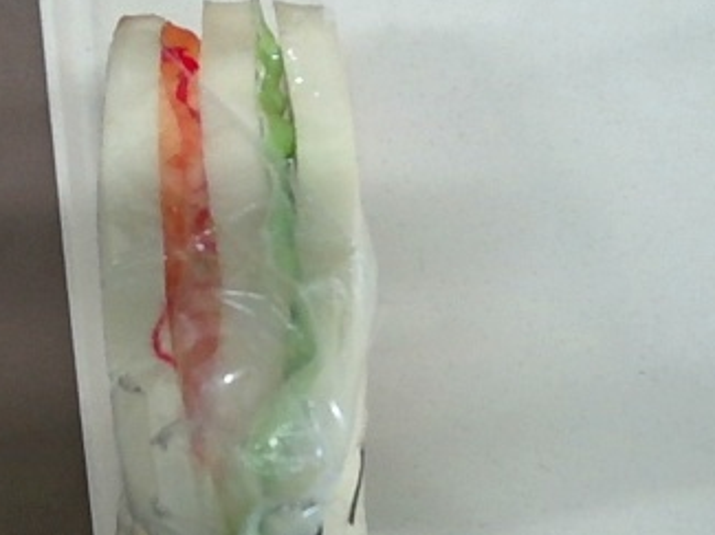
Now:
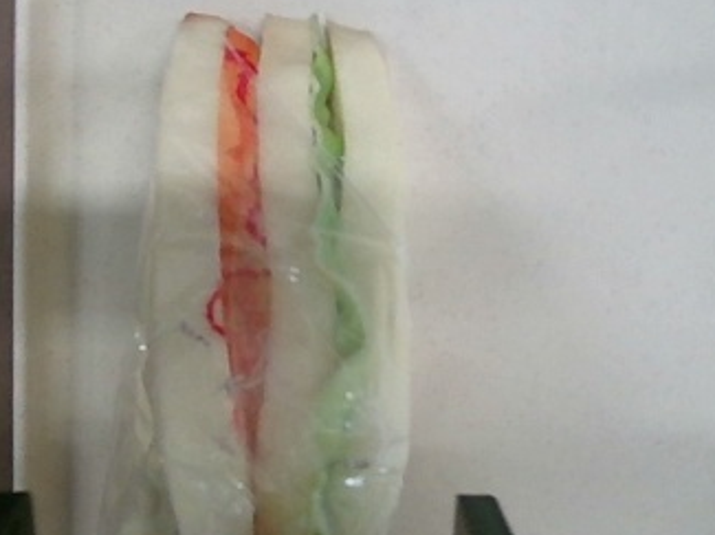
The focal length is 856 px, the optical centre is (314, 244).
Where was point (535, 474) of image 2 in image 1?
[537, 412]
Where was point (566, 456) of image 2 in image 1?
[562, 394]
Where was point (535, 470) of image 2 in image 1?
[537, 408]
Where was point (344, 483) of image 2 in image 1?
moved
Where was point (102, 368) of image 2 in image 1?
hidden
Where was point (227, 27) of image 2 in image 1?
moved
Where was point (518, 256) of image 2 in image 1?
[502, 226]
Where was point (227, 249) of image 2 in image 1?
moved
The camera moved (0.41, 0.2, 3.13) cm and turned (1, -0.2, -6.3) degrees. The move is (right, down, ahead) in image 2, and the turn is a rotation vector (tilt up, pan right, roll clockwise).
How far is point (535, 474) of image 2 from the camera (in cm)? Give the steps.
In image 1: (537, 412)
Lens distortion: small
Corrected for the turn = (537, 412) rotated by (-1, 0.2, 6.3) degrees = (520, 451)
Disparity in y = 451 − 474 = -23 px
Pixels from centre = 451 − 244 = 207 px
Depth = (focal length × move down − pixels from centre × move ahead) ÷ disparity = (856 × 0.2 − 207 × 3.13) ÷ (-23) = (171.2 − 647.91) ÷ (-23) = -476.71 ÷ (-23) = 20.7 cm
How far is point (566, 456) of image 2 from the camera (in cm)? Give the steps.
In image 1: (562, 394)
Lens distortion: small
Corrected for the turn = (562, 394) rotated by (-1, 0.2, 6.3) degrees = (547, 436)
Disparity in y = 436 − 456 = -20 px
Pixels from centre = 436 − 244 = 192 px
Depth = (focal length × move down − pixels from centre × move ahead) ÷ disparity = (856 × 0.2 − 192 × 3.13) ÷ (-20) = (171.2 − 600.96) ÷ (-20) = -429.76 ÷ (-20) = 21.5 cm
